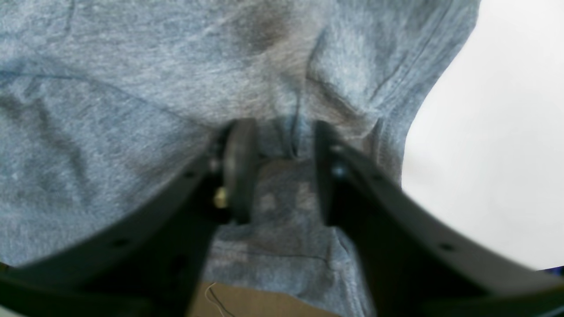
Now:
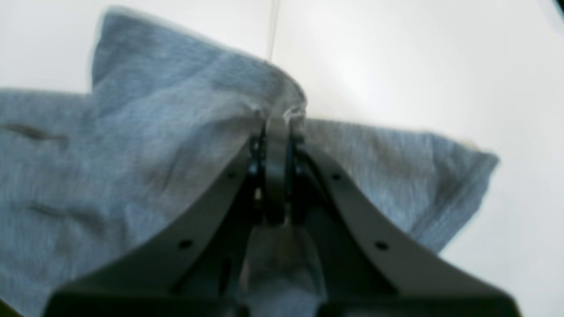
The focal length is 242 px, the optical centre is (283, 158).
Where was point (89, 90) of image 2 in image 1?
out of view
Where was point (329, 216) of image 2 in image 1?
on the gripper
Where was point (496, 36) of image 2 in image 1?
out of view
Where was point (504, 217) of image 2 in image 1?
[501, 37]
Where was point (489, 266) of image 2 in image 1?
[484, 104]
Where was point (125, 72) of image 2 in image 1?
out of view
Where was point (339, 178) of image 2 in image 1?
on the gripper
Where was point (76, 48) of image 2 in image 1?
out of view
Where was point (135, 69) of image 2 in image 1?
out of view
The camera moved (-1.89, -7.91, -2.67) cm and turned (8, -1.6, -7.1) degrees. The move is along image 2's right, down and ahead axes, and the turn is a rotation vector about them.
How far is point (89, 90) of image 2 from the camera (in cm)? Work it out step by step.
Match in image 1: out of view, so can't triangulate
Depth by eye: about 14.9 cm
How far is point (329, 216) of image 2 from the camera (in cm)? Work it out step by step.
Match in image 1: it moves with the camera, so can't triangulate
Depth by eye: about 7.4 cm
